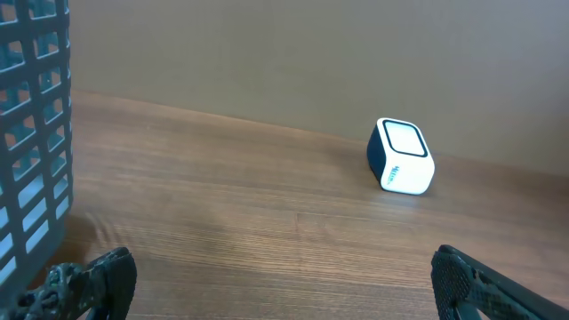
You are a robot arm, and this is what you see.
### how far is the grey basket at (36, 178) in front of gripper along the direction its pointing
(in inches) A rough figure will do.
4

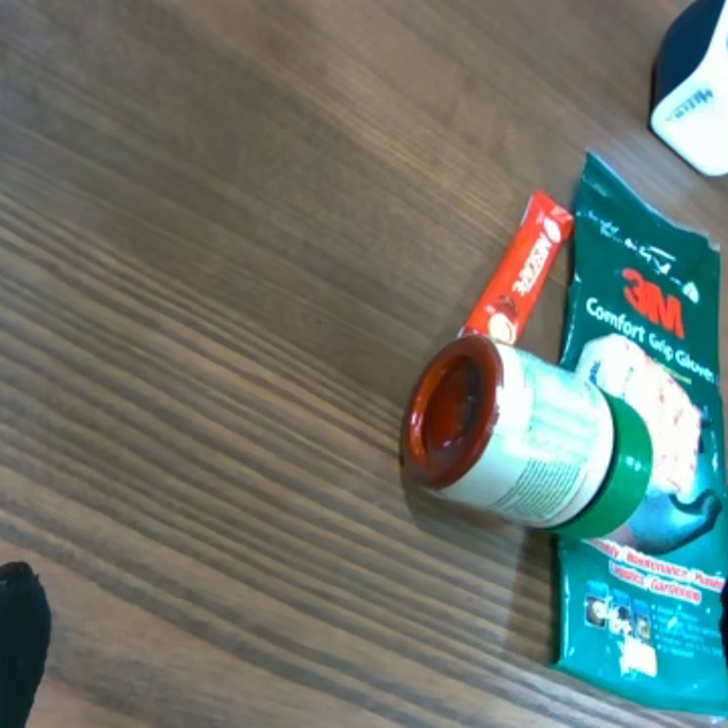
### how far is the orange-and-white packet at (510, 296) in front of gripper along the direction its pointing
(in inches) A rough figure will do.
10

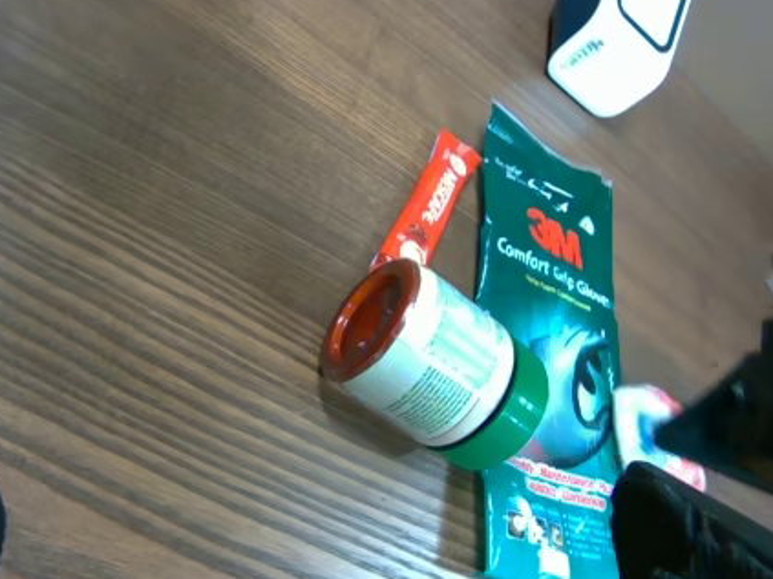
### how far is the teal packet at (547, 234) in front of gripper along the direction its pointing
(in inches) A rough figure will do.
12

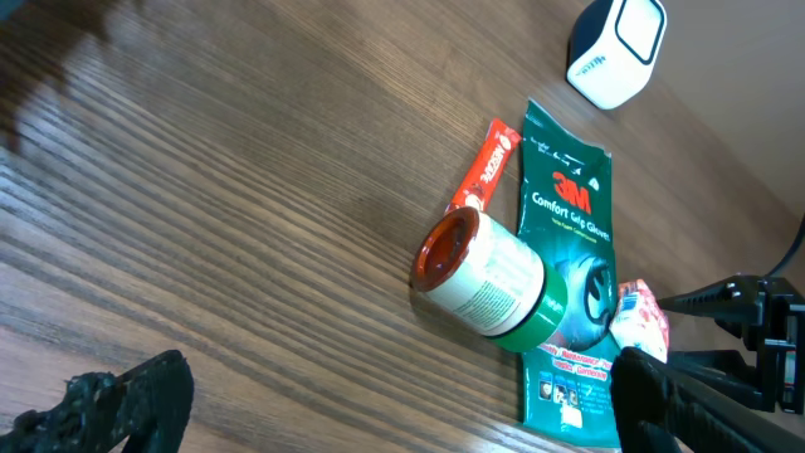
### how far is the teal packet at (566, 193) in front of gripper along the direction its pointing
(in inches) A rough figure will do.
12

